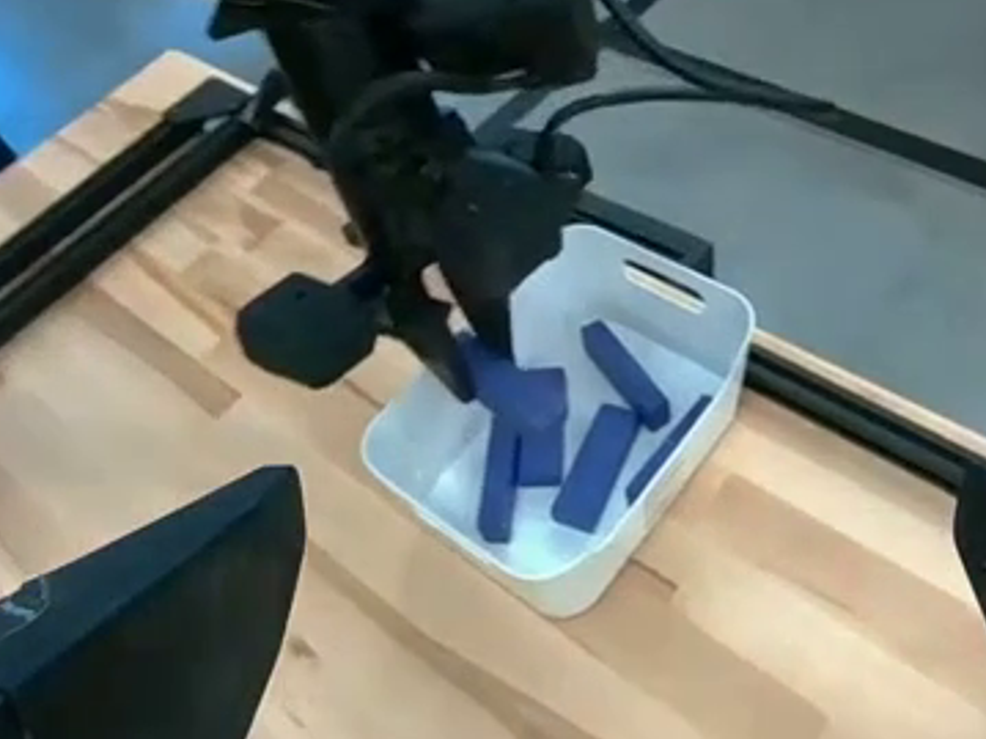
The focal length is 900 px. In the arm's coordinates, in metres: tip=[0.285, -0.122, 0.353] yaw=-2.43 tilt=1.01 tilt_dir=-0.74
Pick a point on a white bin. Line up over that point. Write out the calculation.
White bin: pixel (685, 333)
Spot straight below the gripper: below the picture
Offset right in the picture ≈ -0.001 m
Offset up in the picture ≈ 0.279 m
Picture right, in the arm's axes = (cos(yaw), sin(yaw)) = (cos(-2.43), sin(-2.43)) = (-0.757, -0.653)
Picture up, in the arm's axes = (-sin(yaw), cos(yaw)) = (0.653, -0.757)
Move = offset right × picture right + offset up × picture up = -0.001 × (-0.757, -0.653) + 0.279 × (0.653, -0.757) = (0.183, -0.211) m
New position = tip + move = (0.285, -0.122) + (0.183, -0.211) = (0.468, -0.333) m
Distance to move = √(0.183² + (-0.211)²) = 0.279 m
Lined up already (within 0.02 m)? 0.279 ≥ 0.02, so no
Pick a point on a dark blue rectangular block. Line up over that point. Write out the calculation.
Dark blue rectangular block: pixel (545, 443)
Spot straight below the gripper: below the picture
Offset right in the picture ≈ -0.087 m
Offset up in the picture ≈ 0.220 m
Picture right, in the arm's axes = (cos(yaw), sin(yaw)) = (cos(-2.43), sin(-2.43)) = (-0.757, -0.653)
Picture up, in the arm's axes = (-sin(yaw), cos(yaw)) = (0.653, -0.757)
Move = offset right × picture right + offset up × picture up = -0.087 × (-0.757, -0.653) + 0.220 × (0.653, -0.757) = (0.210, -0.110) m
New position = tip + move = (0.285, -0.122) + (0.210, -0.110) = (0.495, -0.232) m
Distance to move = √(0.210² + (-0.110)²) = 0.237 m
Lined up already (within 0.02 m)? 0.237 ≥ 0.02, so no
